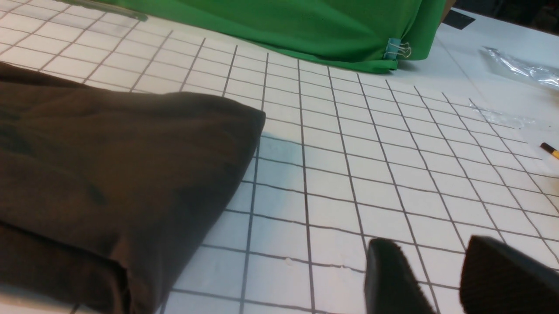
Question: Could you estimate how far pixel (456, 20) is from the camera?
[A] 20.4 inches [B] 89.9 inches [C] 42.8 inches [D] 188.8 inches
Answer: C

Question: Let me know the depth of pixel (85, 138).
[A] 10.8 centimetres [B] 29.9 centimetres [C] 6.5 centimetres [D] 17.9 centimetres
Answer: B

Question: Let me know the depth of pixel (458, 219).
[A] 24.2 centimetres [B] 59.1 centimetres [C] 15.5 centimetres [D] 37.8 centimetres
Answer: D

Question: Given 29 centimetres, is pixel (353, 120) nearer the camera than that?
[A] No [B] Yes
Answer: A

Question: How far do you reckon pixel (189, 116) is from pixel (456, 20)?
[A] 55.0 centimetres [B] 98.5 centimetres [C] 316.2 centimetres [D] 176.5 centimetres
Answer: B

